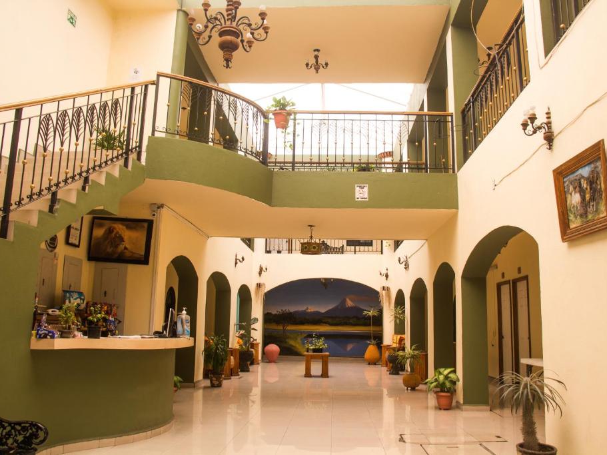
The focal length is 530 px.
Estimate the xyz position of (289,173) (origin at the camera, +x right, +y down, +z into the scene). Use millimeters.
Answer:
(-211, -815, 8073)

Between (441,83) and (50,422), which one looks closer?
(50,422)

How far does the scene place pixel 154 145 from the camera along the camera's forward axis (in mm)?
6700

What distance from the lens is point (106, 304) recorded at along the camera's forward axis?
6.77 meters

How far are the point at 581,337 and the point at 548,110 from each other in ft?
6.11

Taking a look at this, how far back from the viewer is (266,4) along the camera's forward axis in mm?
8804

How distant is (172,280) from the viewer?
37.7 feet

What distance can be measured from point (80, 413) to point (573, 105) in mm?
5112

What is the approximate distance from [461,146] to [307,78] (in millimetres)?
4266

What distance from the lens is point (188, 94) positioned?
923cm

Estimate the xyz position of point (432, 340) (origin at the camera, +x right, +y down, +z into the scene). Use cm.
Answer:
(245, 214, 1015)

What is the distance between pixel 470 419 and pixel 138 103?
6.02 m

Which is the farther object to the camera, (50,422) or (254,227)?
(254,227)

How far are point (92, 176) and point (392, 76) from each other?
285 inches

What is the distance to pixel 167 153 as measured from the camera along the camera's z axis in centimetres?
670

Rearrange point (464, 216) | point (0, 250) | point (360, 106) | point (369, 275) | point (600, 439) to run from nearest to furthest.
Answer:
point (600, 439)
point (0, 250)
point (464, 216)
point (360, 106)
point (369, 275)

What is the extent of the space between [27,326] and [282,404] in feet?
15.5

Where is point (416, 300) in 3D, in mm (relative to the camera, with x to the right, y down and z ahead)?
(2691, 1741, 12667)

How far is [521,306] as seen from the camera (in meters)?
10.2

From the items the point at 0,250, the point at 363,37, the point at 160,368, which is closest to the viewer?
the point at 0,250

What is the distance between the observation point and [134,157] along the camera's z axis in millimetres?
6562

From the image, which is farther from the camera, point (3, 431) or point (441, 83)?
point (441, 83)

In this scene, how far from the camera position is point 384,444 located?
18.8 feet
